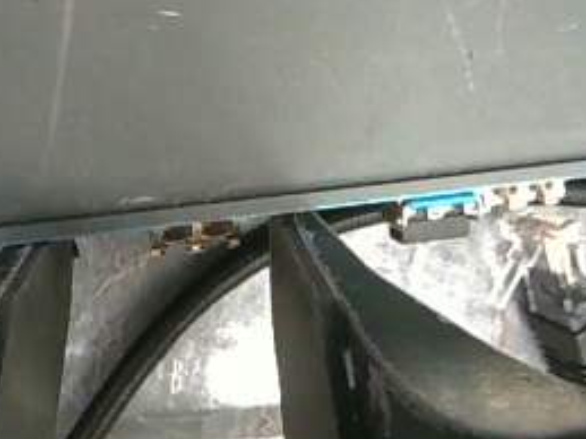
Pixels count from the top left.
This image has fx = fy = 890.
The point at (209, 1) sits 12.0 cm from the camera.
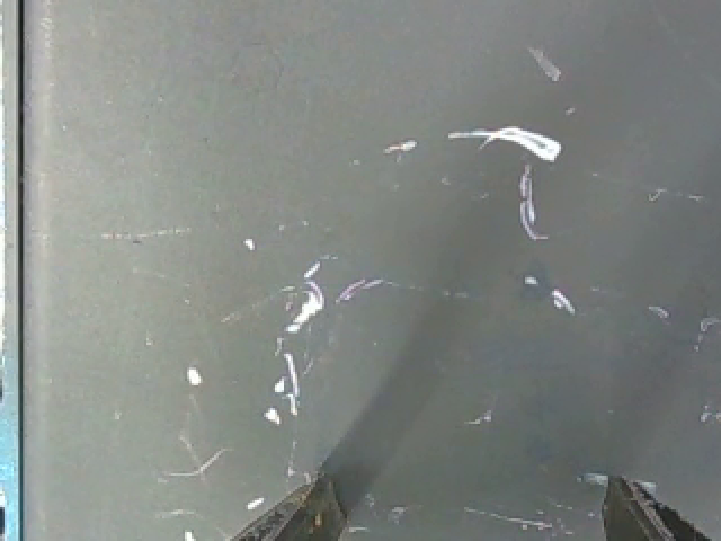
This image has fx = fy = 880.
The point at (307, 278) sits 14.1 cm from the camera.
